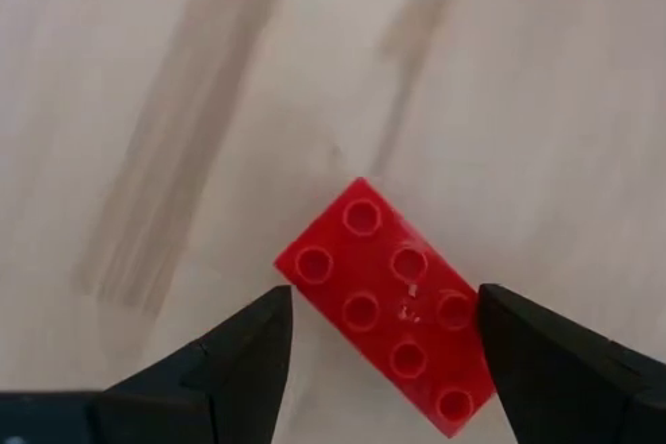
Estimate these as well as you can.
1. How do I get my jaws over to the red block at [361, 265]? Need all three directions. Report lengths in centimeters.
left 0.6 centimetres, up 0.9 centimetres, forward 0.2 centimetres
